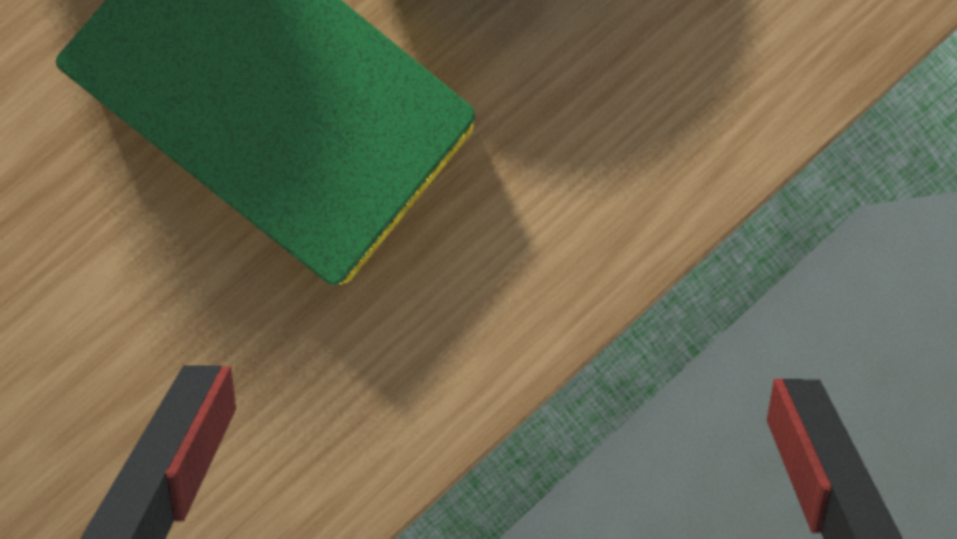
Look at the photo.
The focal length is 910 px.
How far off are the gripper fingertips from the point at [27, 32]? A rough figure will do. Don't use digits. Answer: Twenty-three centimetres
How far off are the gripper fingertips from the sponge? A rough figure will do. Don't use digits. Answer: Sixteen centimetres
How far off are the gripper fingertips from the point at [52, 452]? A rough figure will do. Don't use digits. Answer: Twenty-one centimetres
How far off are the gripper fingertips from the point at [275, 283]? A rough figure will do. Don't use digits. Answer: Sixteen centimetres
